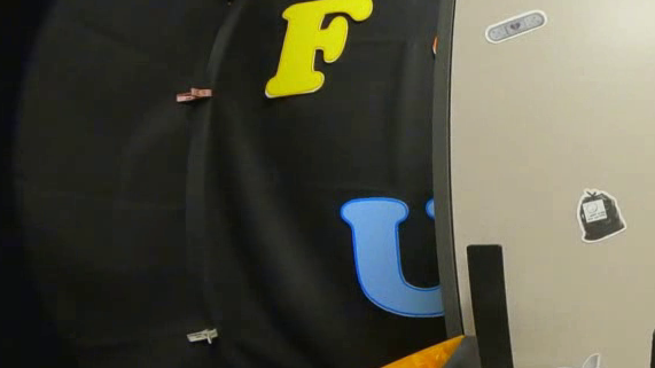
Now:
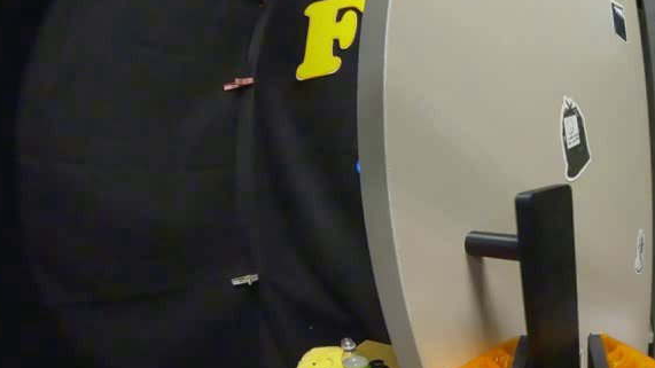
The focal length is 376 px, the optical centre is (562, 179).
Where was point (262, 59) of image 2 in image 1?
[225, 67]
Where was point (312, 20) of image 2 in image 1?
[291, 24]
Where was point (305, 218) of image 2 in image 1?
[276, 266]
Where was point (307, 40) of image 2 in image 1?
[284, 49]
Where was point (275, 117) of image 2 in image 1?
[237, 140]
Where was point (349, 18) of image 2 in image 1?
[338, 26]
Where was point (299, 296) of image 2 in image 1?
[269, 355]
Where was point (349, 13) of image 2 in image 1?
[338, 19]
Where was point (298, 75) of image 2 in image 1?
[269, 90]
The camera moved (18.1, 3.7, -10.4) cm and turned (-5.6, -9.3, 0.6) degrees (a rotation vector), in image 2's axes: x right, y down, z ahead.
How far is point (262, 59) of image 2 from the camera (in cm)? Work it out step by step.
In image 1: (225, 67)
Lens distortion: too large to triangulate
Estimated depth ≈ 83.4 cm
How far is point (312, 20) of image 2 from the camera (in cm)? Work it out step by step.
In image 1: (291, 24)
Lens distortion: too large to triangulate
Estimated depth ≈ 86.2 cm
